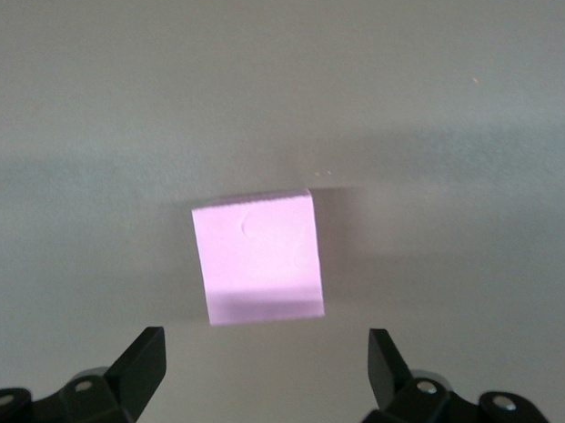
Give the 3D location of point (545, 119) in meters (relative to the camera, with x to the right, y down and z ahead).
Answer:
(0.165, -0.058, 0.217)

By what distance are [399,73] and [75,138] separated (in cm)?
21.5

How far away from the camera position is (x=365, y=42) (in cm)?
21.7

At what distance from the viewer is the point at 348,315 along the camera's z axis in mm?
241

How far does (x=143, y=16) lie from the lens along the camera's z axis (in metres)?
0.223

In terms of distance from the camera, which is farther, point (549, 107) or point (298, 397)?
point (298, 397)

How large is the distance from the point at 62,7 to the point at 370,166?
22.0 centimetres

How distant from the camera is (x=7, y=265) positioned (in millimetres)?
250

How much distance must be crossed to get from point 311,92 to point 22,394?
0.654 ft

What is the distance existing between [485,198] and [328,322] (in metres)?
0.132

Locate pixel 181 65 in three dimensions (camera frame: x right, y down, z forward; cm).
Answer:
(-6.4, -9.2, 22.5)

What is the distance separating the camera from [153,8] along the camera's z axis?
22.2 centimetres

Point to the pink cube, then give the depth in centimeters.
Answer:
(258, 257), 17.9 centimeters

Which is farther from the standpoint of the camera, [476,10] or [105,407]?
[476,10]

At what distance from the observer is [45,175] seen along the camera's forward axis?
24.0 centimetres

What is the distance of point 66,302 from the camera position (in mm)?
252

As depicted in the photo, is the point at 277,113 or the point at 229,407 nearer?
the point at 277,113

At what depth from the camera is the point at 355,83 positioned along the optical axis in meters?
0.221
